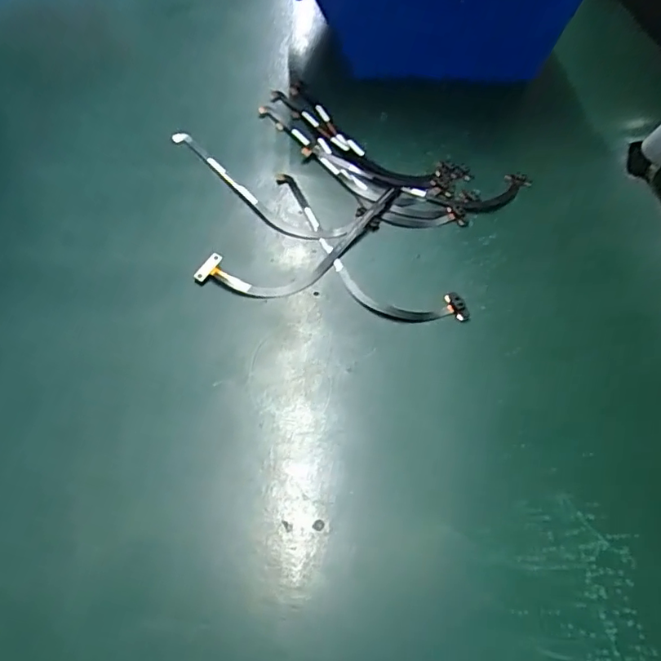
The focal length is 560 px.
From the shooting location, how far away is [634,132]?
0.23 meters

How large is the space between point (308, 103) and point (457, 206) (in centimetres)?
8.0

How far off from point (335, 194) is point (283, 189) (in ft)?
0.06

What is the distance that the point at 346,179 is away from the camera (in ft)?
0.69

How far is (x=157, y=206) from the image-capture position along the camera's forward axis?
19.8 cm

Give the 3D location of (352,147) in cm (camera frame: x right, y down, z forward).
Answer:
(0.9, -7.2, 21.9)

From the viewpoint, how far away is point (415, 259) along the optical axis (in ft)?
0.63

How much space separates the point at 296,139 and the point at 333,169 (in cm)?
2.2

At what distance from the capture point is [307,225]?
19.6 cm

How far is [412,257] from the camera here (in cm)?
19.2

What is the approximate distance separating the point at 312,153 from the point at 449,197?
2.17 inches

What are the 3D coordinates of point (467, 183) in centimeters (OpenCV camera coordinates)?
(5.2, -5.6, 21.2)

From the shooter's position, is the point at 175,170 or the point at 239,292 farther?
the point at 175,170

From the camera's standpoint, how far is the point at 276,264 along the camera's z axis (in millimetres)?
184

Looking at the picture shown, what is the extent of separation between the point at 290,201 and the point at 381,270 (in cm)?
4.3

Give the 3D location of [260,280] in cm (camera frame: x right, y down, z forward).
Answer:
(-2.2, -1.6, 17.9)

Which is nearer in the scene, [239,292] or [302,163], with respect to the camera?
[239,292]

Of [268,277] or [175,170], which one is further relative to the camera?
[175,170]

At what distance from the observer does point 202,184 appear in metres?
0.20

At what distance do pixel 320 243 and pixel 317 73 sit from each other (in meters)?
0.15

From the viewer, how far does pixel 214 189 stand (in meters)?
0.20
